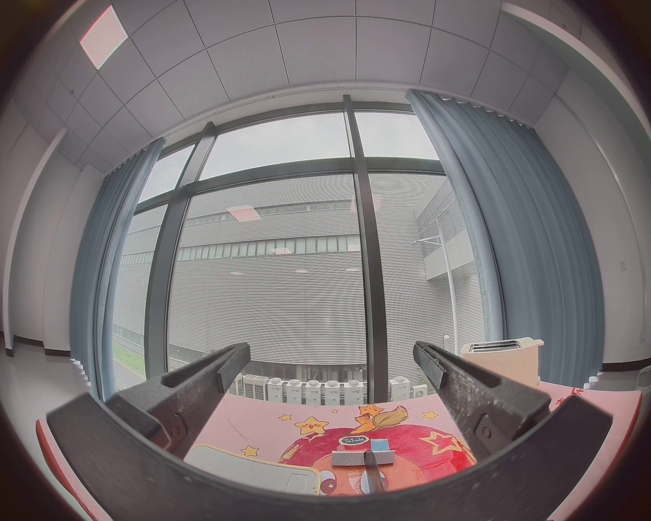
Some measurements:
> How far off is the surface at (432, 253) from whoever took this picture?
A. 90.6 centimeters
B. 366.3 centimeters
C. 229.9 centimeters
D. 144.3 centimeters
A.
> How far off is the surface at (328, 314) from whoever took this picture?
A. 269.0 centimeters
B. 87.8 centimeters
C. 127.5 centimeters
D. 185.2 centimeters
B.
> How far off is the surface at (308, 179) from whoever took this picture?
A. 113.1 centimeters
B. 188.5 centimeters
A.
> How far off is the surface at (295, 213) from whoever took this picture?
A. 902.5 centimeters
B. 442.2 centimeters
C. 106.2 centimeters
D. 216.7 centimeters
C.
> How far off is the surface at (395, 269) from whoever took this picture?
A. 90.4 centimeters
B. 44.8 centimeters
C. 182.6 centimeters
A.
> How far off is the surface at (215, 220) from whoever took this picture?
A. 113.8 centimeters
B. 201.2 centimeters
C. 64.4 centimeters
A.
